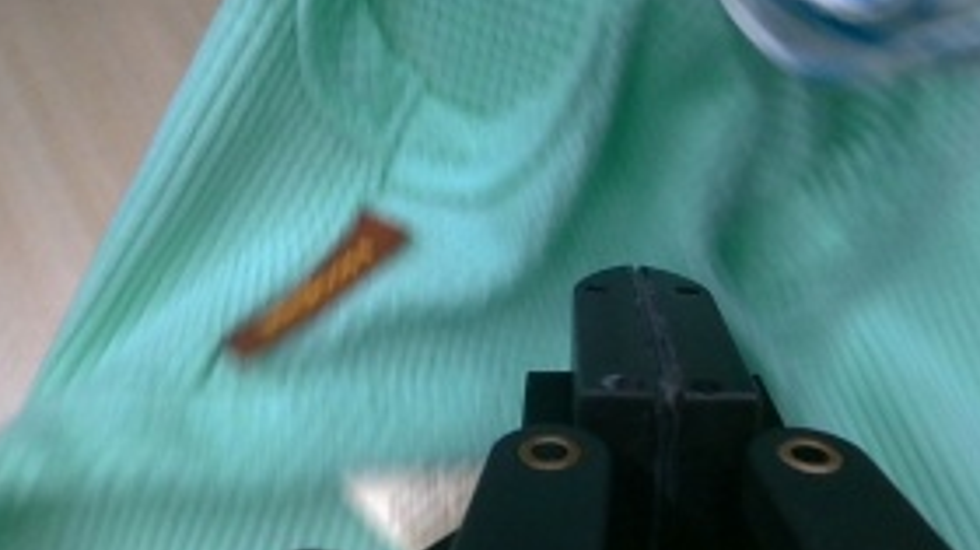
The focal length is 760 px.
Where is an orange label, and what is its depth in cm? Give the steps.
Pixel: (372, 243)
Edges: (244, 356), (389, 224)
Apparent size = sqrt((389 - 244)^2 + (356 - 224)^2) = 196 px
Physical size ≈ 3.0 cm
Depth = focal length * physical size / apparent size = 760 * 3.0 / 196 = 11.6 cm
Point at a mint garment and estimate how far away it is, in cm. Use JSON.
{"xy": [481, 71], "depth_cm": 13.4}
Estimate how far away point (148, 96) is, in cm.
15.8
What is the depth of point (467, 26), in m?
0.132
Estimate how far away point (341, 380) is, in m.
0.109
